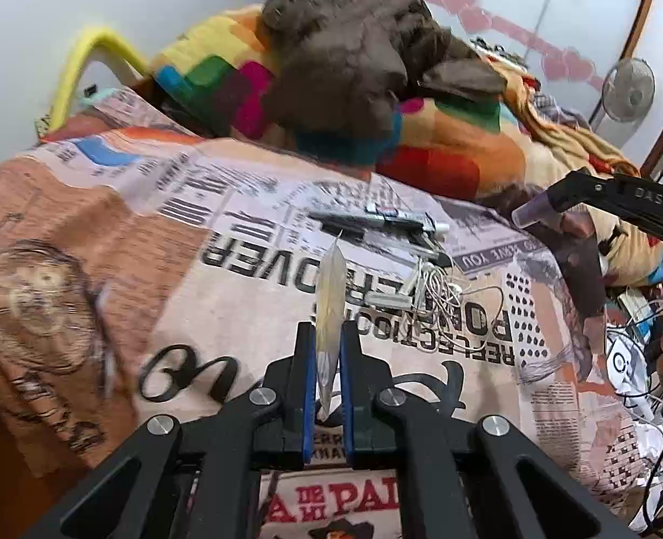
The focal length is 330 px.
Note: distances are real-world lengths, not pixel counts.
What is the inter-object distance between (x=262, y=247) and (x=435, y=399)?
0.703 ft

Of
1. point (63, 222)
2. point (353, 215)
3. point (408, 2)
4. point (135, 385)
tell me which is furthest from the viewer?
point (408, 2)

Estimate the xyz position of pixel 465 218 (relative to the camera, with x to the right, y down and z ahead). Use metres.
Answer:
(0.186, -0.069, 0.430)

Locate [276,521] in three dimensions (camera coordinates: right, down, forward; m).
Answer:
(-0.047, 0.221, 0.226)

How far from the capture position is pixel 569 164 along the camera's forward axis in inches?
22.08

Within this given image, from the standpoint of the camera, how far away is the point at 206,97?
1.854ft

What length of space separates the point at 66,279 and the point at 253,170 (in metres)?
0.264

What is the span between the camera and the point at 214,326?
0.257 m

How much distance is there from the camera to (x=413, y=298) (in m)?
0.319

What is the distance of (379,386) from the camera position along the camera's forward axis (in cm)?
8.7

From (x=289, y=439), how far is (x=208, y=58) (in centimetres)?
73.9

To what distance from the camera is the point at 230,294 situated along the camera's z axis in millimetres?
281

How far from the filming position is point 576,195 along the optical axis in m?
0.206

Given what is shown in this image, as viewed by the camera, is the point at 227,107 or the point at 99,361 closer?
the point at 99,361

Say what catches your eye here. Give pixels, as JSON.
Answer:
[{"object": "thin clear wrapper", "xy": [332, 303]}]

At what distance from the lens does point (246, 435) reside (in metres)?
0.065
